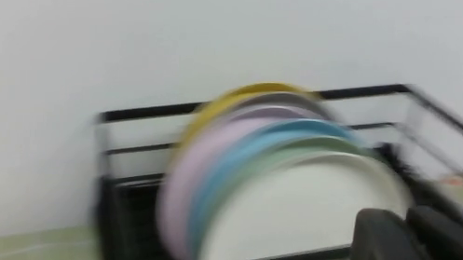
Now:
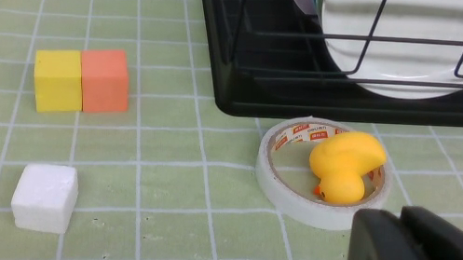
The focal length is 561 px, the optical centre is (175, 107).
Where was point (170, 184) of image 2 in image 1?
out of view
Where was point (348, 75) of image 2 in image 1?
out of view
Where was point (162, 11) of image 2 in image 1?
out of view
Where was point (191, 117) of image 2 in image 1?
out of view
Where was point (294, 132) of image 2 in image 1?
out of view
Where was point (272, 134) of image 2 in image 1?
out of view
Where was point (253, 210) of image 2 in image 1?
out of view
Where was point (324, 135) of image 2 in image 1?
out of view
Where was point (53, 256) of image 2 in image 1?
out of view
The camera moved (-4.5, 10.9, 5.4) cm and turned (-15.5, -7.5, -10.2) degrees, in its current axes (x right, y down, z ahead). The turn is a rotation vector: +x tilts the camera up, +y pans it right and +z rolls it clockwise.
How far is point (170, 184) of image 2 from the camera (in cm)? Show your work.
In image 1: out of view, so can't triangulate
Depth ~ 41.5 cm
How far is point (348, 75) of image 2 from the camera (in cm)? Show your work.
In image 1: out of view, so can't triangulate
Depth ~ 48.5 cm
